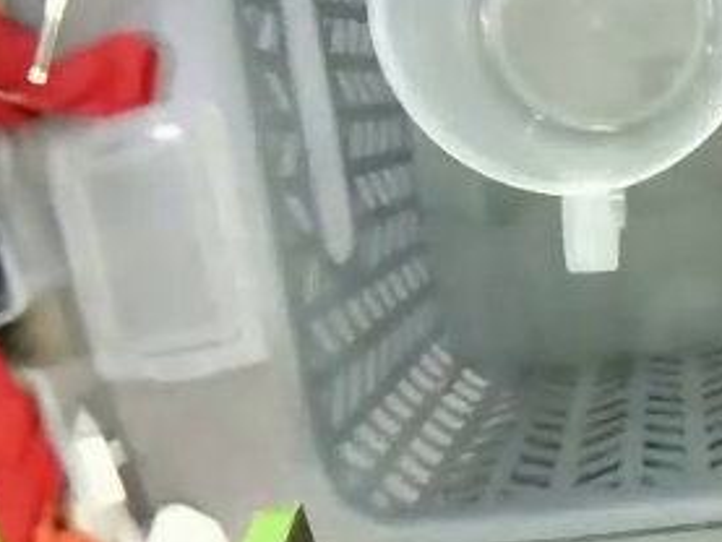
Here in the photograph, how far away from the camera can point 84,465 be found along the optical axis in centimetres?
137.0

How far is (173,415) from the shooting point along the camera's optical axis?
1.44 m

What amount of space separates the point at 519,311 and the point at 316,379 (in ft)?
0.39

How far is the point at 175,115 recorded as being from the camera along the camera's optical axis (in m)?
1.34

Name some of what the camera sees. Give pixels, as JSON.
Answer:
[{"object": "grey mesh basket", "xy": [301, 100]}]

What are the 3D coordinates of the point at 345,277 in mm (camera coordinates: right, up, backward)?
(-5, -2, -275)

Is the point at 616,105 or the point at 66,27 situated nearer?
the point at 616,105

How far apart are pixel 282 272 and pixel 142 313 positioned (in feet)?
4.02

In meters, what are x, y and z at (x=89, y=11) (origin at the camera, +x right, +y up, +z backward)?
(-0.415, 0.384, -1.357)

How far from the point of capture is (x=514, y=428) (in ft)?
0.94

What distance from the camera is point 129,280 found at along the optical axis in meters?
1.42

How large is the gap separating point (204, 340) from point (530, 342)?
43.01 inches

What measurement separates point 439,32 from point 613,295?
118 millimetres

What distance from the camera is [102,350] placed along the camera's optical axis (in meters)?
1.46

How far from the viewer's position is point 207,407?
1420 mm

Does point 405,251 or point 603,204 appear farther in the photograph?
point 405,251

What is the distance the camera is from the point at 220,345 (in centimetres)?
138.4

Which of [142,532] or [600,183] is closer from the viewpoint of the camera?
[600,183]
